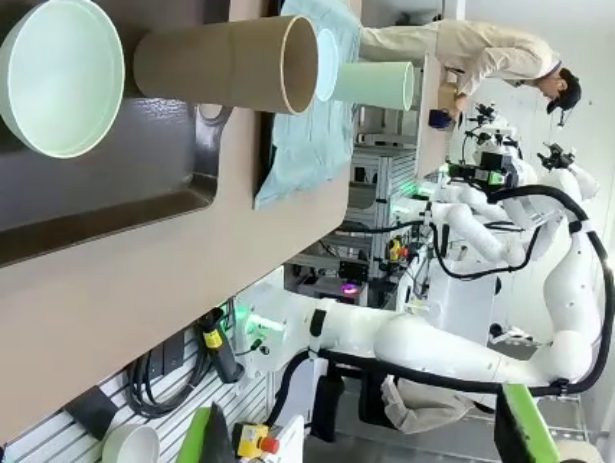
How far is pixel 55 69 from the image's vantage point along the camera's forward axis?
1.235 feet

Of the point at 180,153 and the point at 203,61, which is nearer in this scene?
the point at 203,61

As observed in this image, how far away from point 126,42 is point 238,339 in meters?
0.740

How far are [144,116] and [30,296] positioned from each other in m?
0.236

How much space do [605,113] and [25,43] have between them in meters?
5.637

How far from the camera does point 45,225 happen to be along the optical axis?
430 millimetres

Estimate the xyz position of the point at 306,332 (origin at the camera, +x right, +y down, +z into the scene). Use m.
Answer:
(-0.004, 0.212, 1.087)

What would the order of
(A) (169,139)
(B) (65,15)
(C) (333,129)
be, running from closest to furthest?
(B) (65,15) < (A) (169,139) < (C) (333,129)

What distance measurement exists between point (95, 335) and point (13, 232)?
0.187 meters

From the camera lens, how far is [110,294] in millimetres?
565

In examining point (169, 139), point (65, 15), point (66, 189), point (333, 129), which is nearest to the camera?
point (65, 15)

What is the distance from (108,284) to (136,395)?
0.324 m

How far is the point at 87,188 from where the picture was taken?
1.610ft

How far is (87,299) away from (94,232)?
3.56 inches

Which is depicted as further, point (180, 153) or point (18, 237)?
point (180, 153)

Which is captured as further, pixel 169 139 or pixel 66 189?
pixel 169 139

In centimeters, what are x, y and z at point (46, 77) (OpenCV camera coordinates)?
(-21.0, -12.2, 37.1)

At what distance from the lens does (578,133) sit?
192.88 inches

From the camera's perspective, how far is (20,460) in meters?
0.569

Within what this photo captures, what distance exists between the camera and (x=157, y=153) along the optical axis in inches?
23.75

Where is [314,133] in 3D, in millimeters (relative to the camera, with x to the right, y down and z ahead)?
(12, -178, 940)

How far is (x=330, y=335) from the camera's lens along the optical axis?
3.514ft

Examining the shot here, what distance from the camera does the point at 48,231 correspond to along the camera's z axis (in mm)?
428
